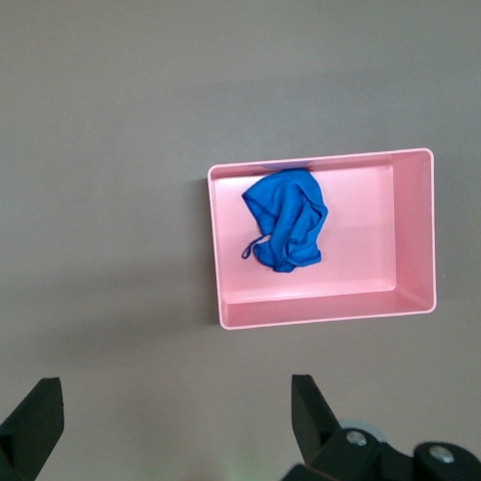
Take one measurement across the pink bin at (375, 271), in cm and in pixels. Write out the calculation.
True size ≈ 33.4 cm
Edge pixels: (214, 247), (433, 230)
Apparent size = √((433 - 214)² + (247 - 230)²) = 220 px
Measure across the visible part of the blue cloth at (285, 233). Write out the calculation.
True size ≈ 16.3 cm
Edge pixels: (285, 170), (285, 272)
Apparent size = 272 - 170 = 102 px
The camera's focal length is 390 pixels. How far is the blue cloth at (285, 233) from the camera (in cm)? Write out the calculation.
Depth = focal length × true size / apparent size = 390 × 16.3 / 102 = 62.3 cm
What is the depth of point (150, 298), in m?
0.670
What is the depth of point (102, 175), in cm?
64.7
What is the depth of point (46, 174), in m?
0.647
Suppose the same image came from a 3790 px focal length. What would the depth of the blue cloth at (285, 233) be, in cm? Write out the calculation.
Depth = focal length × true size / apparent size = 3790 × 16.3 / 102 = 605.7 cm
